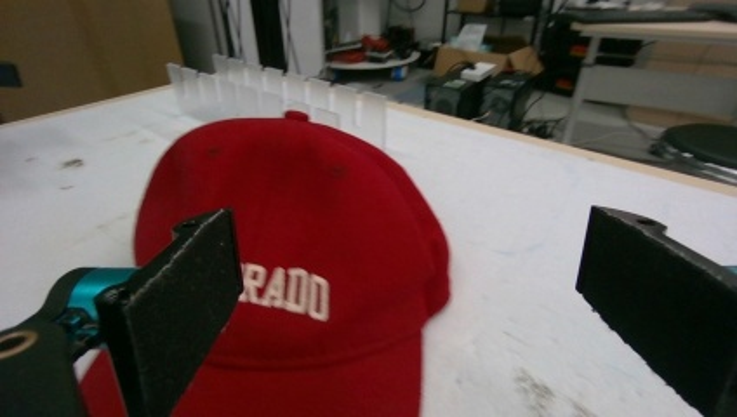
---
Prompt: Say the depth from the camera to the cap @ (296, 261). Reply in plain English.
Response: The cap @ (296, 261) is at a depth of 17.8 cm.

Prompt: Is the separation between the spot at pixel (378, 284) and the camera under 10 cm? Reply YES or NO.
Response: NO

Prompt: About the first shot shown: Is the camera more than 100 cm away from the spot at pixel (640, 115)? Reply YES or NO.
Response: YES

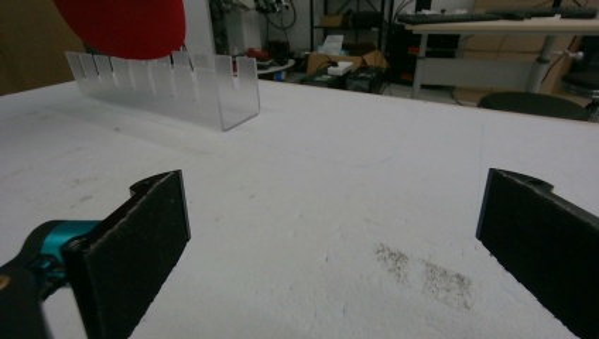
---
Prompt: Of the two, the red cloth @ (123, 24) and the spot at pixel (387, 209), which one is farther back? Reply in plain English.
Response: Between the red cloth @ (123, 24) and the spot at pixel (387, 209), the object deeper in the scene is the red cloth @ (123, 24).

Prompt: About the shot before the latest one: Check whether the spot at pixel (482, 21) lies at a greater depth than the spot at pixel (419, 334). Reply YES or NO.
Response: YES

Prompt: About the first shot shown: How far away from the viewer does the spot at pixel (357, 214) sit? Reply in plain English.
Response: The z-distance from the camera to the spot at pixel (357, 214) is 18.6 cm.

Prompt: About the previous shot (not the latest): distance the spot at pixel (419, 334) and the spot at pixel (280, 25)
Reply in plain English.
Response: The distance separating the spot at pixel (419, 334) and the spot at pixel (280, 25) is roughly 145.8 cm.

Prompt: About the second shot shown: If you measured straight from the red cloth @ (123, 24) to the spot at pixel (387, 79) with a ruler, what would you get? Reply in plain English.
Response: The straight-line distance between the red cloth @ (123, 24) and the spot at pixel (387, 79) is 272.2 cm.

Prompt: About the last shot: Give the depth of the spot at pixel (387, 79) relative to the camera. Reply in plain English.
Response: The spot at pixel (387, 79) sits 278.6 cm from the camera.

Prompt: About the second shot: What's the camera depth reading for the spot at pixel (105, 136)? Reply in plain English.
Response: The camera depth at the spot at pixel (105, 136) is 33.5 cm.

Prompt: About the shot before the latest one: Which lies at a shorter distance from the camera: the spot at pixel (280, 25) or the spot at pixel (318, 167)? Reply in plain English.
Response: Of the spot at pixel (318, 167) and the spot at pixel (280, 25), the one nearer the lens is the spot at pixel (318, 167).

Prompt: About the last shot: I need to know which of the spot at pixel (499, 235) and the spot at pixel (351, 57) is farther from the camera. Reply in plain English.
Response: Between the spot at pixel (499, 235) and the spot at pixel (351, 57), the one lying at greater depth is the spot at pixel (351, 57).

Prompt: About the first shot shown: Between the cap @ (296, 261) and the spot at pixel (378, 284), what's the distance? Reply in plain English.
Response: Straight-line distance, the cap @ (296, 261) to the spot at pixel (378, 284): 4.0 cm.

